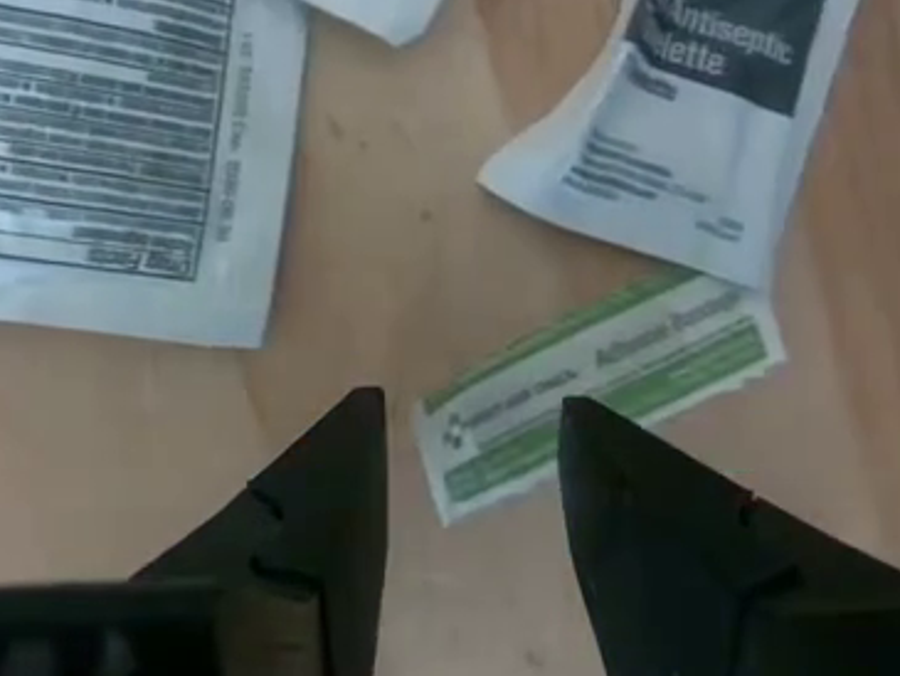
**Question:** Where should a robot be, right or left of the narrow white-and-green strip packet located at (676, 341), to push it away from the side edge of the picture it's nearest?
**Answer:** Right

**Question:** Which of the white packet located at (72, 169) or the narrow white-and-green strip packet located at (676, 341) would a right-to-left scan of the image pass over second?
**Answer:** The white packet

